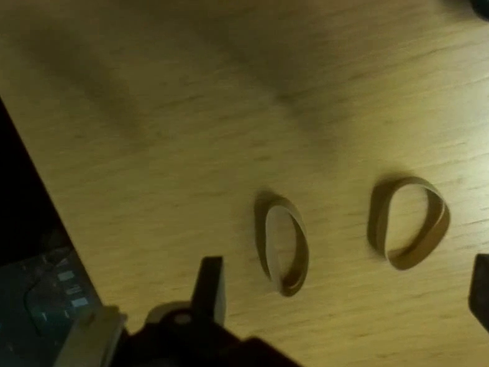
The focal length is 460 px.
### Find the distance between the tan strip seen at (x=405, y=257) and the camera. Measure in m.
0.254 metres, roughly.

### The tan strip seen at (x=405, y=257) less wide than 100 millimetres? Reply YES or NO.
YES

